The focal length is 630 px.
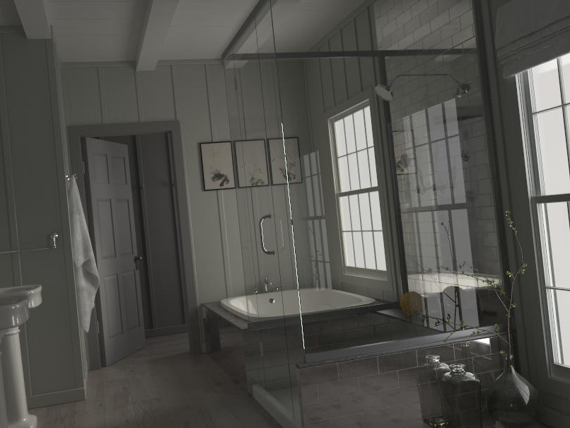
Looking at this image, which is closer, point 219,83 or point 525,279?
point 525,279

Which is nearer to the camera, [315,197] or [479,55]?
[315,197]

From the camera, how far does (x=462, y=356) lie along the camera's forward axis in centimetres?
335

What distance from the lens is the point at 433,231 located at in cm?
338

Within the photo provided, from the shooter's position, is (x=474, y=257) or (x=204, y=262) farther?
(x=204, y=262)

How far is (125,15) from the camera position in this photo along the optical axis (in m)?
4.53

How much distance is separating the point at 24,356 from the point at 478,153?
11.1 feet

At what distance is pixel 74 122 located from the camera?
560cm

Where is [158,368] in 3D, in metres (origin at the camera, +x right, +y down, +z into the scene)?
(-1.10, 1.33, 5.38)

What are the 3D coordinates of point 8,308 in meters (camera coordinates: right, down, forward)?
(-1.33, 0.45, 2.99)

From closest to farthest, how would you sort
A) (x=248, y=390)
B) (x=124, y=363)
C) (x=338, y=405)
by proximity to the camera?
1. (x=338, y=405)
2. (x=248, y=390)
3. (x=124, y=363)

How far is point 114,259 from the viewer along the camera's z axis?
19.6 ft

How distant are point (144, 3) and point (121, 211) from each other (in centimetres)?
245

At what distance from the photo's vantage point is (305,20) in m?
3.21

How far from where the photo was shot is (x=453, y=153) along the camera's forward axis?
3.43 meters

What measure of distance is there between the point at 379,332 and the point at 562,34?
1.67 meters

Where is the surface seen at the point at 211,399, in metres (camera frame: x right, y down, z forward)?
(-0.50, 1.27, 4.30)

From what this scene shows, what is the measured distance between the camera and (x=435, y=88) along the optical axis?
3.41 metres

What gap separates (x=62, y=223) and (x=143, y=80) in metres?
1.82

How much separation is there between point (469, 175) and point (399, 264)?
2.10ft

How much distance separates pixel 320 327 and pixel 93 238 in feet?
10.4

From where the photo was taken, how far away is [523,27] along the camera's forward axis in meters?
3.06

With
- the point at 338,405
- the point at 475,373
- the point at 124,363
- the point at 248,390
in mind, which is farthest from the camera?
the point at 124,363
